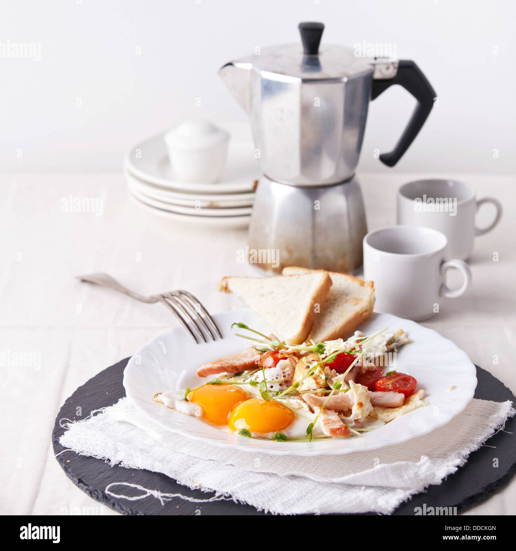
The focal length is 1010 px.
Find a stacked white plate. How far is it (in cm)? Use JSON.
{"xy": [189, 195], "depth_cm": 94.1}
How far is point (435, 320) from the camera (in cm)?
83.0
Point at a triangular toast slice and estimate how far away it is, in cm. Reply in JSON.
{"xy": [283, 301], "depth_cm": 80.5}
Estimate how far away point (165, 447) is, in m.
0.665
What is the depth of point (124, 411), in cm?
69.6
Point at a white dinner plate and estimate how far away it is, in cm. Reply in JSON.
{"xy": [413, 360], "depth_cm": 72.7}
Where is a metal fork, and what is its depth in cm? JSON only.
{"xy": [171, 302], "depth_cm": 81.6}
